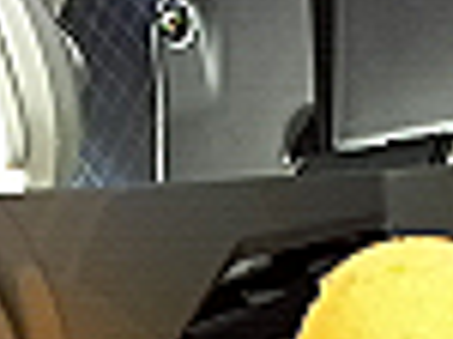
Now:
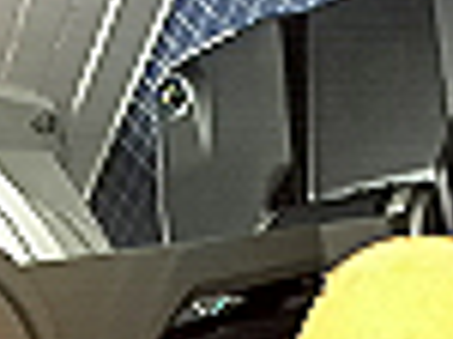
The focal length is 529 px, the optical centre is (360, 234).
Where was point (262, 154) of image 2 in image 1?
[282, 94]
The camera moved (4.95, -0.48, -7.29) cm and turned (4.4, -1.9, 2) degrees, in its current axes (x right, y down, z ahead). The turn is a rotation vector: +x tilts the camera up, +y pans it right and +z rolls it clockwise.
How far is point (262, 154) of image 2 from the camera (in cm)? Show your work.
Same point in image 1: (282, 94)
Lens distortion: small
With the camera's turn undone = (282, 94) rotated by (-4.4, 1.9, -2) degrees = (297, 140)
Disparity in x = 297 − 262 = 35 px
Pixels from centre = 297 − 360 = -63 px
Depth = (focal length × move right − pixels from centre × move ahead) ÷ disparity = (529 × 4.95 − (-63) × (-7.29)) ÷ 35 = (2618.55 − 459.27) ÷ 35 = 2159.28 ÷ 35 = 61.7 cm
